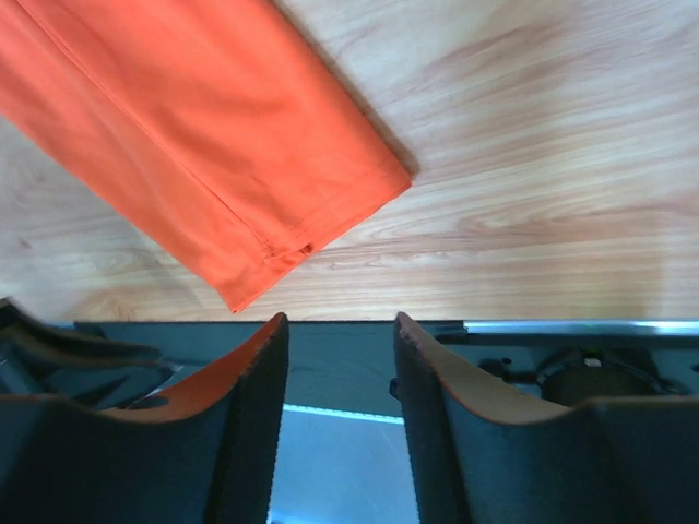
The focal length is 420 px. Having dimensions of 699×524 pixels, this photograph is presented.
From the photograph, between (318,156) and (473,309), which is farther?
(473,309)

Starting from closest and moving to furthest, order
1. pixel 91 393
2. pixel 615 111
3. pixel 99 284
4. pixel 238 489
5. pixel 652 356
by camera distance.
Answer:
pixel 238 489 < pixel 615 111 < pixel 652 356 < pixel 91 393 < pixel 99 284

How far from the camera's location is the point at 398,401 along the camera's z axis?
368 millimetres

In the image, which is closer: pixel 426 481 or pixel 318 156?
pixel 426 481

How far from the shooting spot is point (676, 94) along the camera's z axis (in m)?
0.165

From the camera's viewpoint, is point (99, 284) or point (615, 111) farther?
point (99, 284)

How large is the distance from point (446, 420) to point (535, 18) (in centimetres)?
16.4

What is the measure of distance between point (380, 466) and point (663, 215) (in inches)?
15.11

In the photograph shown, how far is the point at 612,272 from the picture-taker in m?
0.224

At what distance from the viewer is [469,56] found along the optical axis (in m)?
0.183

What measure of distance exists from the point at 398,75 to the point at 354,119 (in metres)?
0.030

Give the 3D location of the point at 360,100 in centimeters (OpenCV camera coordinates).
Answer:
(0.8, -8.1, 21.4)

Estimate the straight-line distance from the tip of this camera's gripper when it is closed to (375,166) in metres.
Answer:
0.099

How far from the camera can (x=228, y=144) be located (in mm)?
250

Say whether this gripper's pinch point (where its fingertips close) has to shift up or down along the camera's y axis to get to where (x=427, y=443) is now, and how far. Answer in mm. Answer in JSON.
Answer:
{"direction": "down", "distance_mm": 21}

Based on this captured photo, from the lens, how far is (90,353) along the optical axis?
30.2 cm

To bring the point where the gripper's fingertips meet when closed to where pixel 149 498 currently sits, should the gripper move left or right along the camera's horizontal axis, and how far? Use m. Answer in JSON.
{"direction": "left", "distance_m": 0.023}

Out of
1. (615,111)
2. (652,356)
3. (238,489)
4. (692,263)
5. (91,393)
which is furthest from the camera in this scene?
(91,393)

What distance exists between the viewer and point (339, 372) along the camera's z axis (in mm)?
375

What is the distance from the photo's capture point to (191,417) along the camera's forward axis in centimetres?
5.7

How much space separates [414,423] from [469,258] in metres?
0.157

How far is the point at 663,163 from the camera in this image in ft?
0.599

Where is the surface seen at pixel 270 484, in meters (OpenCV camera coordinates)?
(-0.020, 0.061, 0.114)

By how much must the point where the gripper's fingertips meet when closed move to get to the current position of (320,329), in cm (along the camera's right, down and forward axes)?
(-1.9, 3.6, 19.9)

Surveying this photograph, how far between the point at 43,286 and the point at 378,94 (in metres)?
0.483

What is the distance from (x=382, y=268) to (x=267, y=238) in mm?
80

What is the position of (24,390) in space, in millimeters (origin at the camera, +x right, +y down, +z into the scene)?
(-197, 80, 257)
